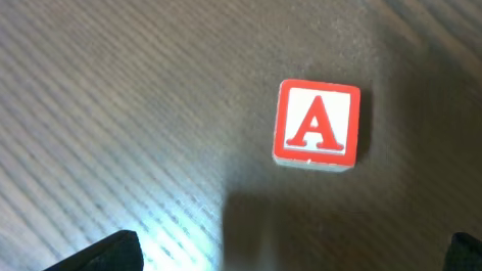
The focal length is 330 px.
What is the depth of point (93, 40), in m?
0.159
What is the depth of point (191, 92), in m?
0.155
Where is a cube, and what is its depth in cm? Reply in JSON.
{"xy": [319, 106], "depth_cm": 12.3}
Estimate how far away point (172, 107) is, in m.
0.153
